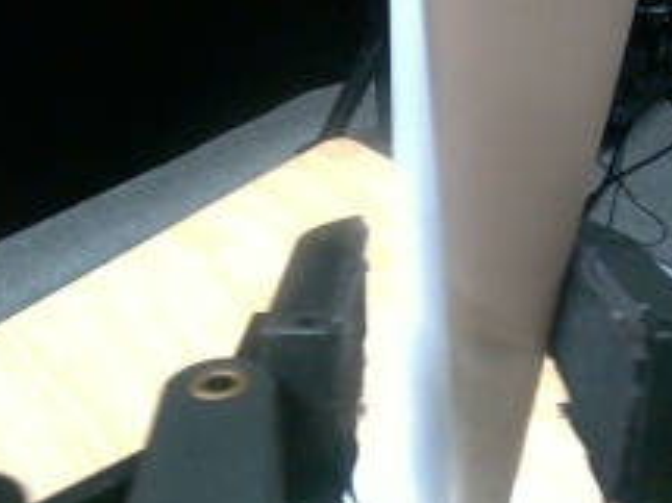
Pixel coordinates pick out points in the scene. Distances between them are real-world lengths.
est. distance point 589,379 to point 651,207 = 149 centimetres
est. distance point 107,51 to point 123,442 = 99 centimetres
foreground pick, point 123,442 vs point 45,164 = Point 123,442
